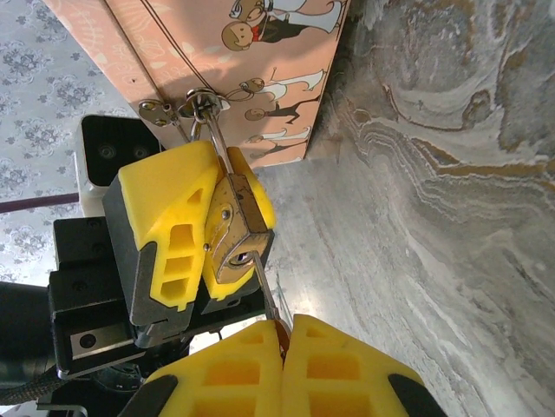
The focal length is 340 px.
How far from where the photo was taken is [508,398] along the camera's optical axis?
0.079 m

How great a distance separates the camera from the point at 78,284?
14.6 centimetres

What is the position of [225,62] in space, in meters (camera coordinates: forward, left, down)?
(0.120, 0.019, -0.052)

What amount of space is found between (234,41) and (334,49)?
0.039m

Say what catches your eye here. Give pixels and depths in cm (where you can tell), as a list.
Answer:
- key (265, 291)
- hasp (187, 109): 13.8 cm
- marbled desk (434, 217): 9.8 cm
- padlock (232, 230): 11.1 cm
- pink tin (286, 78): 13.7 cm

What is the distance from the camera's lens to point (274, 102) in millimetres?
153

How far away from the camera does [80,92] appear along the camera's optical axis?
551 mm

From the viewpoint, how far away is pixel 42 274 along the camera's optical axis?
0.591 metres

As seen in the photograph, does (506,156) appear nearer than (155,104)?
Yes

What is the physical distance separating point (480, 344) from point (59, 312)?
0.149 meters

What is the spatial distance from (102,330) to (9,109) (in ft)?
1.884

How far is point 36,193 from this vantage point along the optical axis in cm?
56.9

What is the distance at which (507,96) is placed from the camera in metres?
0.066

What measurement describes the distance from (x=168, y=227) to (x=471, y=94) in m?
0.093

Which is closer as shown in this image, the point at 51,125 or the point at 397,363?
the point at 397,363

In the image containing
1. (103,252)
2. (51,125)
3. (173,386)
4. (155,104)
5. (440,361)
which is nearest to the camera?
(173,386)

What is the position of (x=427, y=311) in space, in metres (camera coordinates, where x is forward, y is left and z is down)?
(0.111, -0.049, 0.034)

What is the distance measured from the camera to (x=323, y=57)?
13.0 cm
